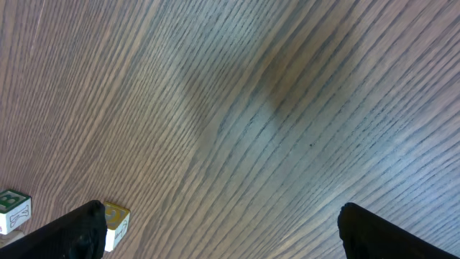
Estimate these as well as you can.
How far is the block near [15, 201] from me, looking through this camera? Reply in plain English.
The depth at the block near [15, 201] is 258 millimeters.
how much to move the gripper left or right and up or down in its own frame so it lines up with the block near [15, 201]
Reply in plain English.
In the gripper's own frame, pointing the fingers straight at the block near [15, 201] calls for a shift of 238 millimeters left and 109 millimeters down.
